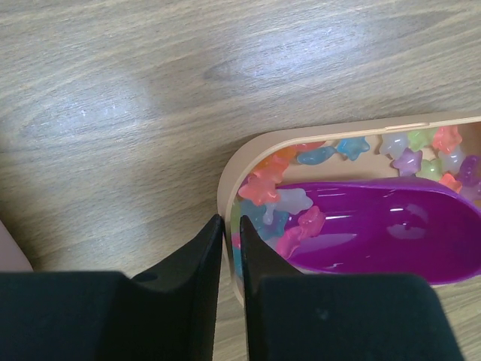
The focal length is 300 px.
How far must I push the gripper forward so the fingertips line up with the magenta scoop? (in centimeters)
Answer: approx. 0.9 cm
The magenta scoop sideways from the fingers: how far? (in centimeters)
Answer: 9.9 cm right
